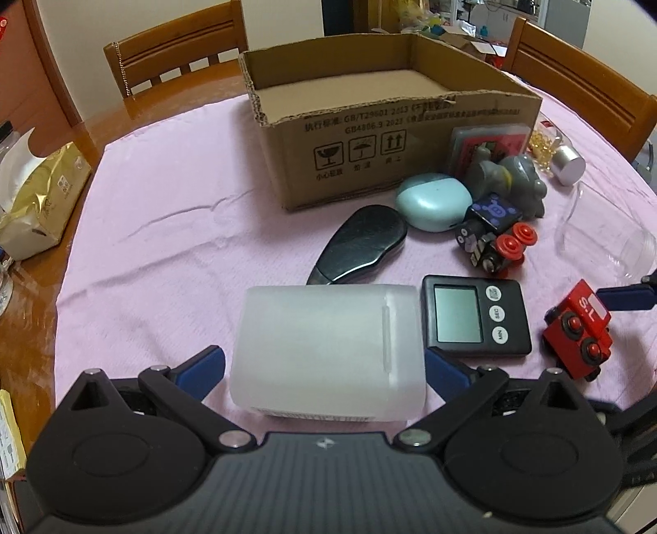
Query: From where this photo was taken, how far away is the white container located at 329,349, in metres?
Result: roughly 0.119 metres
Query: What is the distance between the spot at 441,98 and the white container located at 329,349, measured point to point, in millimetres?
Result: roughly 178 millimetres
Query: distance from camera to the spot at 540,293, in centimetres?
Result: roughly 17.3 centimetres
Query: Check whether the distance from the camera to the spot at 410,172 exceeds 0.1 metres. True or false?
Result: true
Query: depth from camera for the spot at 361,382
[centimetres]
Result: roughly 11.2 centimetres
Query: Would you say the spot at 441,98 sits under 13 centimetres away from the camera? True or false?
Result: false
